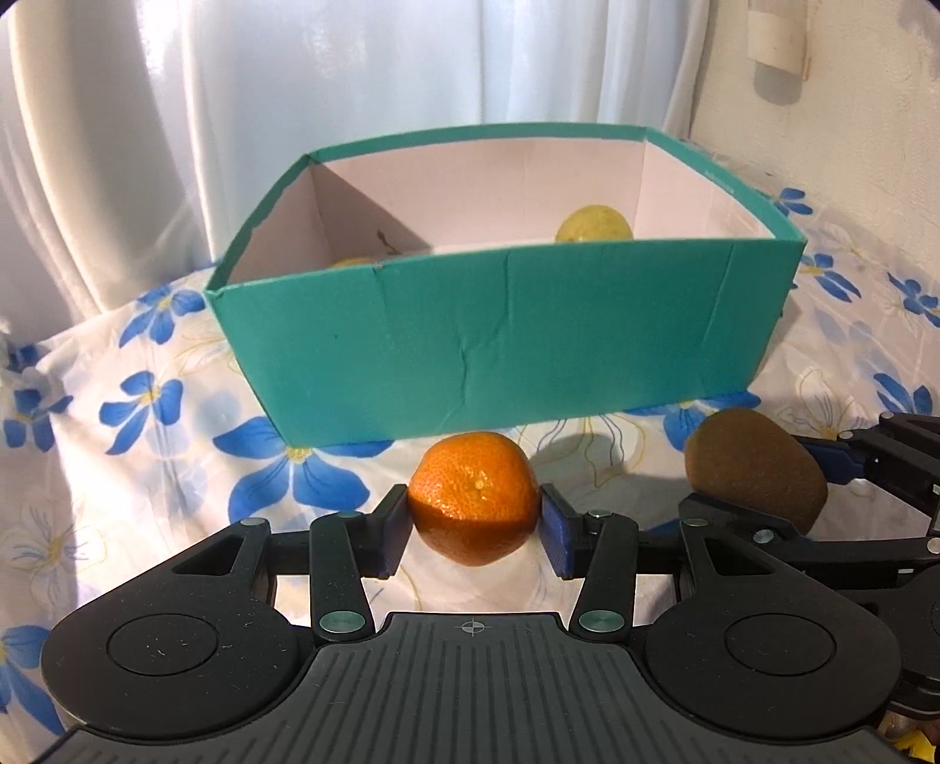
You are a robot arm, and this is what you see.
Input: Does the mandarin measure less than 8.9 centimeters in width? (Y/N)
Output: Y.
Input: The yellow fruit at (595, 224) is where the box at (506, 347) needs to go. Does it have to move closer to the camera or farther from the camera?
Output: Farther.
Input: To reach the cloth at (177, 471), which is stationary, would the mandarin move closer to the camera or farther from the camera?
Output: Farther.
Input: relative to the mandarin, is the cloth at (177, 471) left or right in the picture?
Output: Left.
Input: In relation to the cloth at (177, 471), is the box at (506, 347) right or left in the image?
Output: Right.
